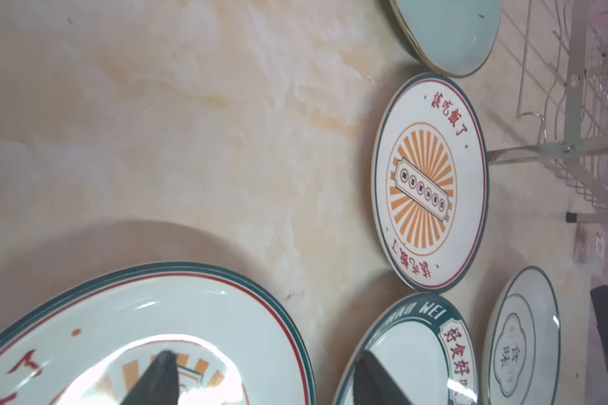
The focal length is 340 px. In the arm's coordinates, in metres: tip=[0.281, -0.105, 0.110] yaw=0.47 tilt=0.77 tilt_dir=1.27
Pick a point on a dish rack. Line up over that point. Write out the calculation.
Dish rack: at (576, 145)
Spot straight below the gripper: (162, 299)
Gap right in the picture ≈ 0.337 m
Gap up in the picture ≈ 0.089 m
Picture right, in the arm's axes = (cos(yaw), sin(yaw)) = (cos(0.47), sin(0.47)) = (0.892, 0.453)
Picture up, in the arm's axes = (-sin(yaw), cos(yaw)) = (-0.453, 0.892)
Move = gap right · picture right + gap up · picture up = 0.337 · (0.892, 0.453) + 0.089 · (-0.453, 0.892) = (0.260, 0.232) m
Target = tip + move = (0.281, -0.105) + (0.260, 0.232) = (0.541, 0.127) m
Distance to move = √(0.260² + 0.232²) = 0.348 m
Already lined up (within 0.02 m)? 0.348 ≥ 0.02, so no
